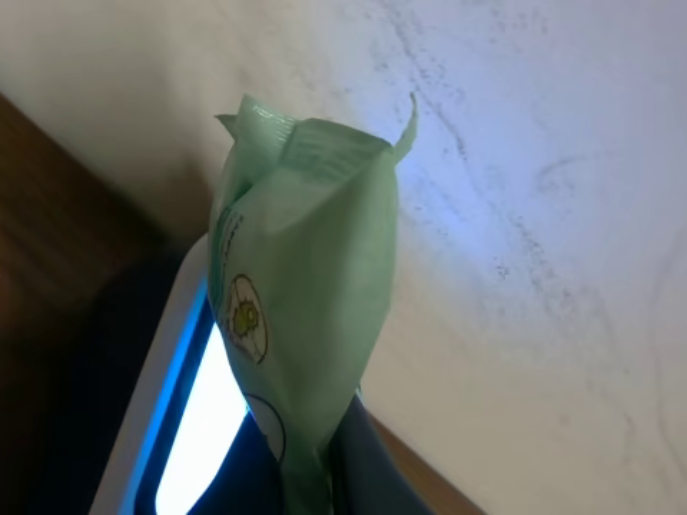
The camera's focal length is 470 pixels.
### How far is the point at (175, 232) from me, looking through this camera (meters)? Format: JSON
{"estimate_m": 0.221}

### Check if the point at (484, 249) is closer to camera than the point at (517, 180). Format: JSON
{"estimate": false}

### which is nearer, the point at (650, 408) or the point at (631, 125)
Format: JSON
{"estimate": "point at (631, 125)"}

